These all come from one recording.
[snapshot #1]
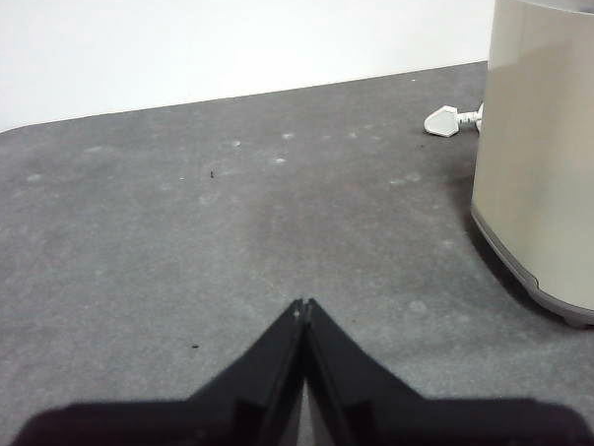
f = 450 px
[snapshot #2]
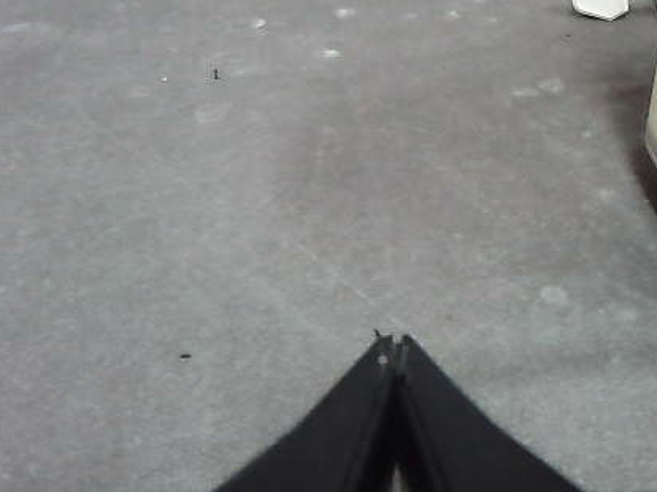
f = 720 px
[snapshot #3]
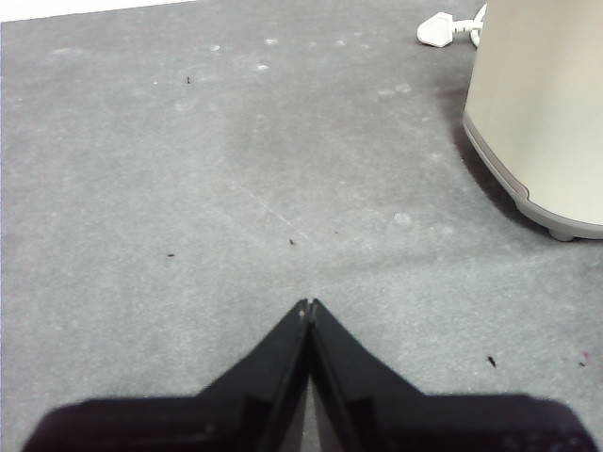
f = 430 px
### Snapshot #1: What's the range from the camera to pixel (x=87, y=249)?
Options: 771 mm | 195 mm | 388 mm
388 mm

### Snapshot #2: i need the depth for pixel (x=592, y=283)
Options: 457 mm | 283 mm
283 mm

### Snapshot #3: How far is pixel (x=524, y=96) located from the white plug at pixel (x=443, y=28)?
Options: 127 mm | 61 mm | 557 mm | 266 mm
266 mm

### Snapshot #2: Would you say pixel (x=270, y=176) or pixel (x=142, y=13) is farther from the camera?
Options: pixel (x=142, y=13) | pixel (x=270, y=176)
pixel (x=142, y=13)

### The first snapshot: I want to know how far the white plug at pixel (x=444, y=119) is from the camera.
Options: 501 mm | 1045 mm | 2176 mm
501 mm

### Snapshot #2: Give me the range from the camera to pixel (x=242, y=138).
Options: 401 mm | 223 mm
401 mm

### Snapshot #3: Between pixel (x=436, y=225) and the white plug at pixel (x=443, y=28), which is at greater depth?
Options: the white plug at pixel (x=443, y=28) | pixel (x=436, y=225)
the white plug at pixel (x=443, y=28)

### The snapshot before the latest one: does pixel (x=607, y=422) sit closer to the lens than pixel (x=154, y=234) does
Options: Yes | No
Yes

